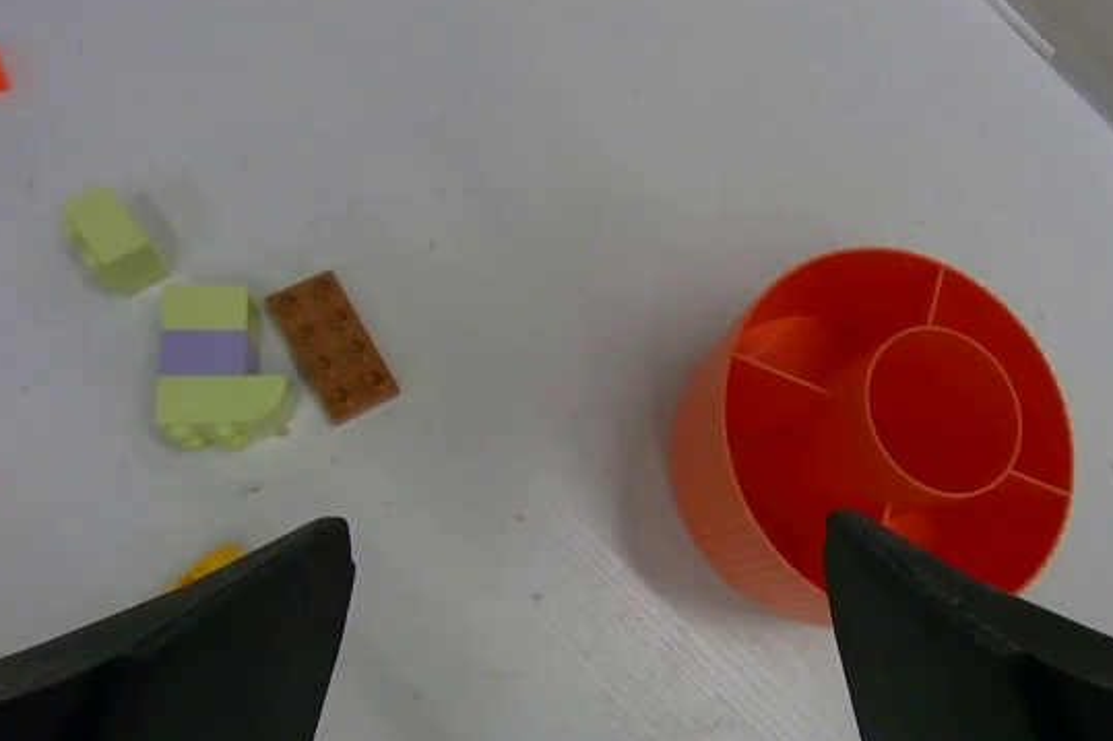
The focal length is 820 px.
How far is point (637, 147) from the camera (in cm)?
42.3
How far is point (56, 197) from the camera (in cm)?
35.1
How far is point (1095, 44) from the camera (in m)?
0.513
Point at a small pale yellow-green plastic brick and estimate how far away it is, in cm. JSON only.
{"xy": [112, 244], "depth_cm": 32.1}
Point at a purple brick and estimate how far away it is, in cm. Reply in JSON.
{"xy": [191, 351], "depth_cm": 31.7}
